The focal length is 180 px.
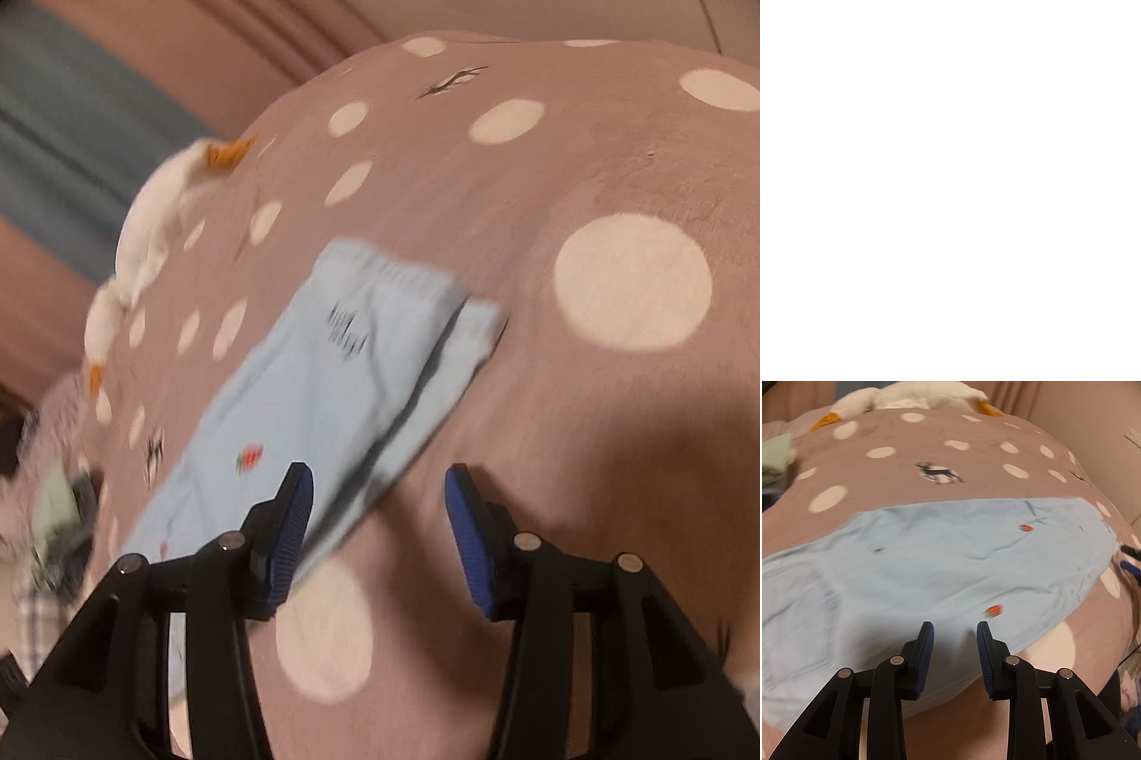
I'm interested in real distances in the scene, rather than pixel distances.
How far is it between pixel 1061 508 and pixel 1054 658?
0.27 m

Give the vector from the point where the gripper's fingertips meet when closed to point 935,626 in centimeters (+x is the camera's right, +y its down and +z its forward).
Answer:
(-1.8, 0.4, 1.3)

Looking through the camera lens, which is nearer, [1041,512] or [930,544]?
[930,544]

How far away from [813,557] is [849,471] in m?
0.23

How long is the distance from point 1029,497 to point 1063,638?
257 millimetres

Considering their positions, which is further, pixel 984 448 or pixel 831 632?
pixel 984 448

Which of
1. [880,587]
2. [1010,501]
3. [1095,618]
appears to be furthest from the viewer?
[1010,501]

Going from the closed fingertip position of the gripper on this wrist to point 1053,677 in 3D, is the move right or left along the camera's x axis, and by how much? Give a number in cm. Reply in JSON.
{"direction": "right", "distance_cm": 4.3}

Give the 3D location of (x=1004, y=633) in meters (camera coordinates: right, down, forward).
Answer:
(0.047, 0.056, 0.147)

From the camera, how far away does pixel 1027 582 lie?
18.3 cm

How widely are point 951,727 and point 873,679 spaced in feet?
0.29

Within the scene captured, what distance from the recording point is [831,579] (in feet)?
0.44

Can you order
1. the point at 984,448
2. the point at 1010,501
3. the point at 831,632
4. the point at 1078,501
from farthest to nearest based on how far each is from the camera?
the point at 984,448
the point at 1078,501
the point at 1010,501
the point at 831,632

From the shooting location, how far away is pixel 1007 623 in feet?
0.50

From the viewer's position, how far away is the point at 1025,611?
0.16m

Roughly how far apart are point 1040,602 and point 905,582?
0.14 meters

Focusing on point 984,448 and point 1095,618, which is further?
point 984,448

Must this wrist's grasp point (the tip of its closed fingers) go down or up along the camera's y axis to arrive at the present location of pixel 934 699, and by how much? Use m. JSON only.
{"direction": "down", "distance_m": 0.053}

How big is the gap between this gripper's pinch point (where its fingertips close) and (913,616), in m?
0.04

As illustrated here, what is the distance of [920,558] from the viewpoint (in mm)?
178

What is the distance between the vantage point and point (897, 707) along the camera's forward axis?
0.05 metres

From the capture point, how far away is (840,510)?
20.9 cm

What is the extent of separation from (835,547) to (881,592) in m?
0.07

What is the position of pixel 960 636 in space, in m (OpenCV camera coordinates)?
(0.007, 0.054, 0.140)

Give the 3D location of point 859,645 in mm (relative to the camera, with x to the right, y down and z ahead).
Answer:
(-72, 57, 116)

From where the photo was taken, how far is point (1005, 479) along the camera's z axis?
32.2 centimetres

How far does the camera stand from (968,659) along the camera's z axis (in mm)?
129
